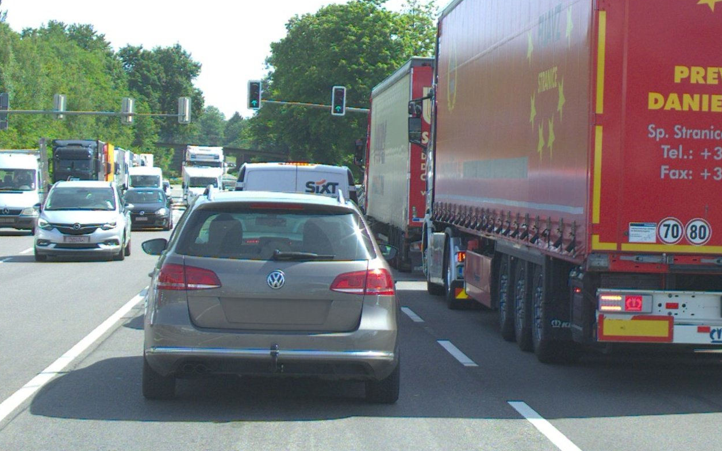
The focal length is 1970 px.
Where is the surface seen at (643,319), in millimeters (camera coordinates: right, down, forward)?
(2099, 696, 14650)

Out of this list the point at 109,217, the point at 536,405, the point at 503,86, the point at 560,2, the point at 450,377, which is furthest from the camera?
the point at 109,217

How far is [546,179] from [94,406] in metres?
5.97

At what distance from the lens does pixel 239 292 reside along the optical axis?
502 inches

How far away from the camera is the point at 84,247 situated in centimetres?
4020

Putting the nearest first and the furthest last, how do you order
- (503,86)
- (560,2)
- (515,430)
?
(515,430) < (560,2) < (503,86)

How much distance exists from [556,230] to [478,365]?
4.43ft

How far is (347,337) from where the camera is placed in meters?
12.7

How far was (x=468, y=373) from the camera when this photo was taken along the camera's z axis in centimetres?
1628

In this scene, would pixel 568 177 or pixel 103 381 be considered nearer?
pixel 103 381

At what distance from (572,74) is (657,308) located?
8.14 feet

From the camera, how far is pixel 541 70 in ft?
60.3

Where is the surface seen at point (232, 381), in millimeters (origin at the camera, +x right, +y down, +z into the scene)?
(-943, 1140, 14483)

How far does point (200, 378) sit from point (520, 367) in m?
4.16

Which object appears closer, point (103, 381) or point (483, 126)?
point (103, 381)

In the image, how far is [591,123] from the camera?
589 inches

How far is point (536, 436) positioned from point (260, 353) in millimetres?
1824

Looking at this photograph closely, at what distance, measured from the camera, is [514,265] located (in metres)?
20.7

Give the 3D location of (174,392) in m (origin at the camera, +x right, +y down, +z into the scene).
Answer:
(-1.28, 1.14, 13.50)

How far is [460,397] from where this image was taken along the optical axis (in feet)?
46.9

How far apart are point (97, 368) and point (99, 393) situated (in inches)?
72.3

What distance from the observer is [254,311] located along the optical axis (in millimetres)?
12761

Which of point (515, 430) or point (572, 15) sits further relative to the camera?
point (572, 15)
